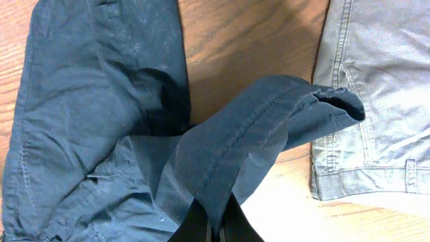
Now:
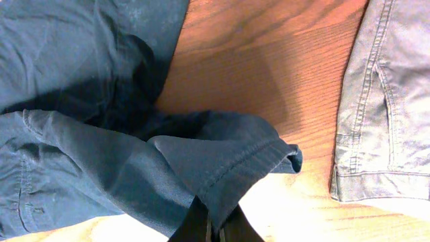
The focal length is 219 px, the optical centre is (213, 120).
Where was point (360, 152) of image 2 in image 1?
[335, 151]
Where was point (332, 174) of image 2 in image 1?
[311, 174]
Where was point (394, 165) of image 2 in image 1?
[369, 160]
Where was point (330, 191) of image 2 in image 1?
[311, 191]
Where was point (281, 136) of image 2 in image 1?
hidden
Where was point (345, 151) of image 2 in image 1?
[320, 151]
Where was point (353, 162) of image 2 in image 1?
[329, 161]
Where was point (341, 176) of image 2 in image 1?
[319, 175]
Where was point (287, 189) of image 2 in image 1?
[269, 192]
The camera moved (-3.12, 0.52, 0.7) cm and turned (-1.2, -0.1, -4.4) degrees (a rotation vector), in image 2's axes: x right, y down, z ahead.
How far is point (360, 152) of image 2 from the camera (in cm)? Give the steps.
In image 1: (335, 151)
Lens distortion: small
With the camera's turn undone = (335, 151) rotated by (1.2, 0.1, 4.4) degrees = (333, 156)
Shift in x = 333 - 360 = -27 px
Pixels from centre = 333 - 213 = 120 px
Depth = (focal length × move right - pixels from centre × move ahead) / shift = (219 × (-3.12) - 120 × 0.7) / (-27) = (-683.28 - 84) / (-27) = -767.28 / (-27) = 28.4 cm
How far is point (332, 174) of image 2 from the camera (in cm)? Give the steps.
In image 1: (311, 174)
Lens distortion: small
With the camera's turn undone = (311, 174) rotated by (1.2, 0.1, 4.4) degrees = (307, 177)
Shift in x = 307 - 332 = -25 px
Pixels from centre = 307 - 213 = 94 px
Depth = (focal length × move right - pixels from centre × move ahead) / shift = (219 × (-3.12) - 94 × 0.7) / (-25) = (-683.28 - 65.8) / (-25) = -749.08 / (-25) = 30.0 cm
